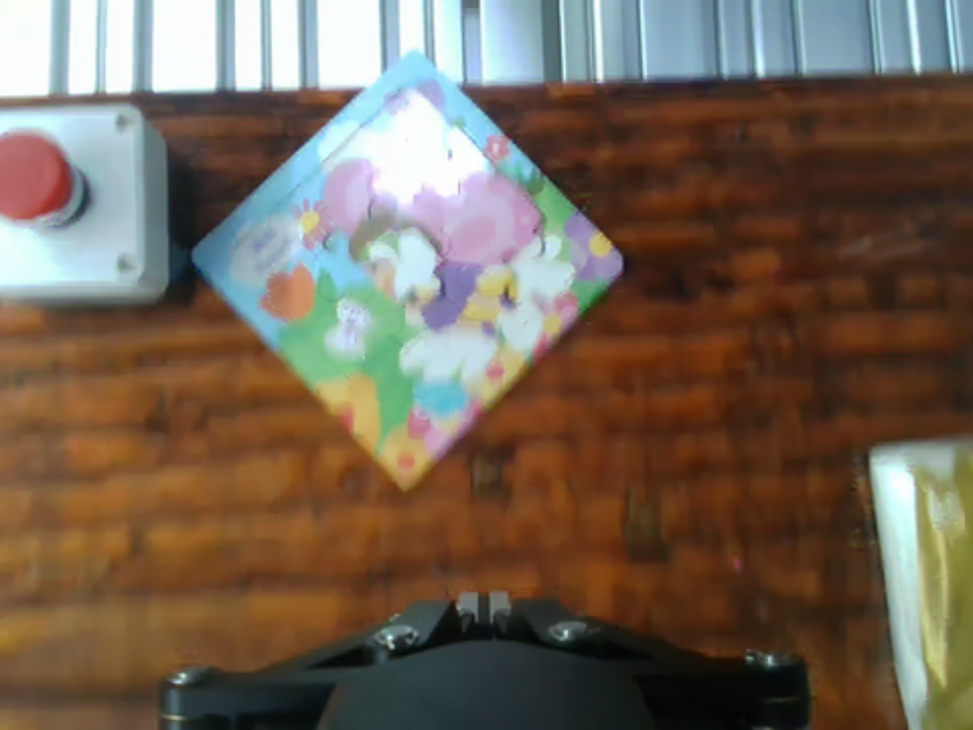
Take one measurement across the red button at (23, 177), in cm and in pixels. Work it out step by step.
Physical size ≈ 3.3 cm
Opposite edges: (23, 132), (23, 220)
Size in pixels = 220 − 132 = 88 px
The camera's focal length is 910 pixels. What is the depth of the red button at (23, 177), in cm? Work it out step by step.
Depth = focal length × physical size ÷ size in pixels = 910 × 3.3 ÷ 88 = 34.1 cm
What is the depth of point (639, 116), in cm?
45.3
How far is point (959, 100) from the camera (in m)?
0.46
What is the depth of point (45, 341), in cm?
42.9
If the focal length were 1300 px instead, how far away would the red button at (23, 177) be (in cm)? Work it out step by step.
Depth = focal length × physical size ÷ size in pixels = 1300 × 3.3 ÷ 88 = 48.8 cm
